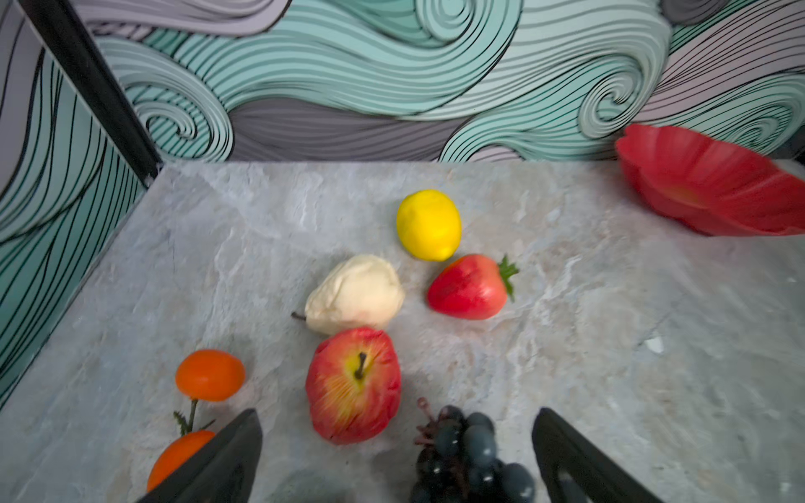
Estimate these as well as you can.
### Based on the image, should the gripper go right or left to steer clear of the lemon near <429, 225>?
Left.

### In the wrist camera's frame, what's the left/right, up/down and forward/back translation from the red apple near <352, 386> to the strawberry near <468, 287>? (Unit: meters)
Right by 0.091m, up by 0.048m and forward by 0.081m.

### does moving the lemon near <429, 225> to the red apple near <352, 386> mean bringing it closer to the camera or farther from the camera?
Closer.

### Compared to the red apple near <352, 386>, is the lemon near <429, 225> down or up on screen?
Up.

